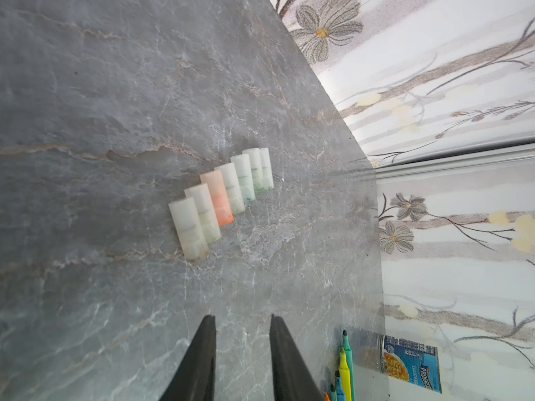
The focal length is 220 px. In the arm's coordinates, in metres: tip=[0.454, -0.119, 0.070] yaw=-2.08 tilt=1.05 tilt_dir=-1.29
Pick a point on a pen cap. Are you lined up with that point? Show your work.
Pen cap: pixel (198, 192)
Spot straight below the gripper: (163, 305)
Gap right in the picture ≈ 0.011 m
Gap up in the picture ≈ 0.063 m
Picture right, in the arm's axes = (cos(yaw), sin(yaw)) = (cos(-2.08), sin(-2.08)) = (-0.487, -0.873)
Picture up, in the arm's axes = (-sin(yaw), cos(yaw)) = (0.873, -0.487)
Move = gap right × picture right + gap up × picture up = 0.011 × (-0.487, -0.873) + 0.063 × (0.873, -0.487) = (0.050, -0.040) m
New position = tip + move = (0.454, -0.119) + (0.050, -0.040) = (0.504, -0.159) m
Length of the move = √(0.050² + (-0.040)²) = 0.064 m
Lined up (within 0.02 m)? 0.064 ≥ 0.02, so no
